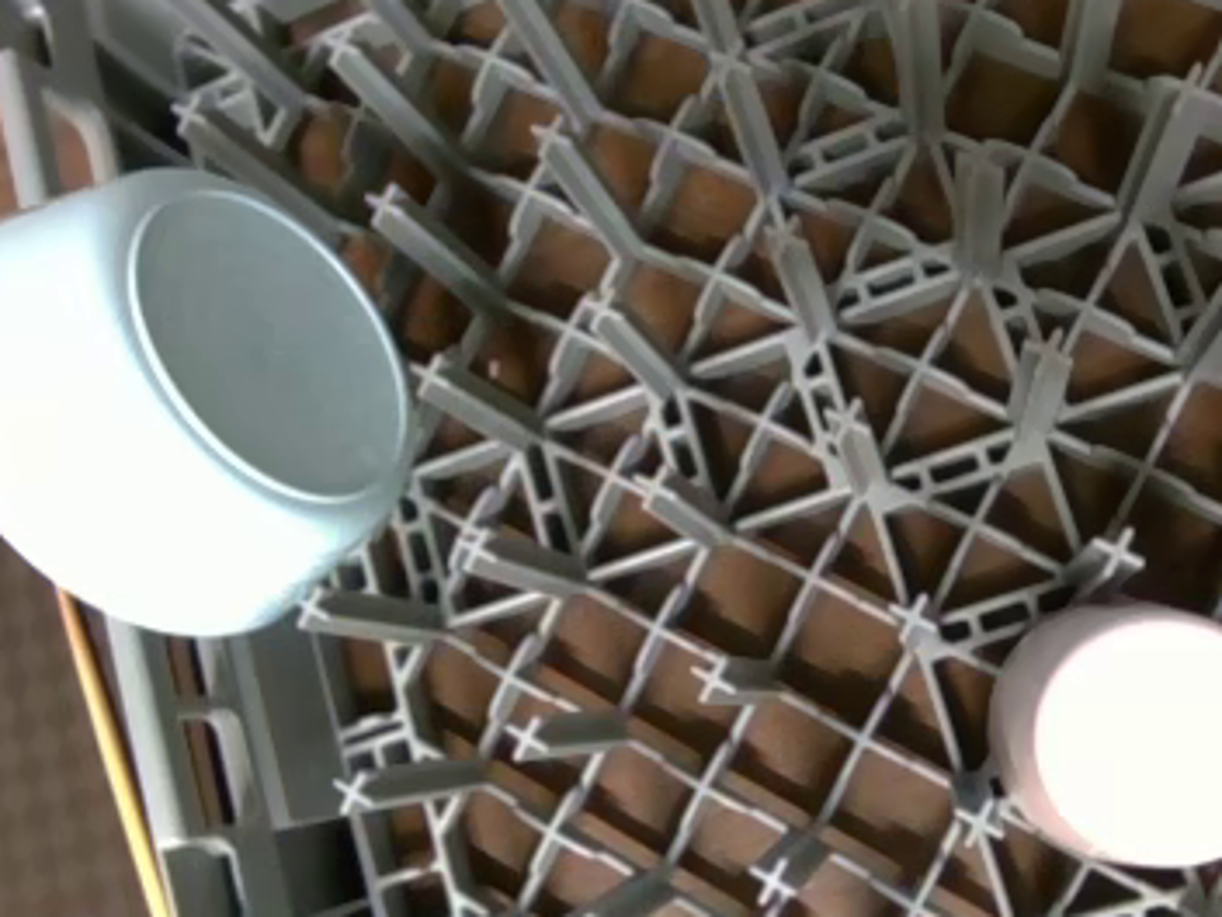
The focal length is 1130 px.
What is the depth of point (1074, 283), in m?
0.36
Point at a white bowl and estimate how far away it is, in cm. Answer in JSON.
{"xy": [164, 380], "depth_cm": 24.2}
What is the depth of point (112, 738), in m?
0.42
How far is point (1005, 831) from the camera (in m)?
0.36
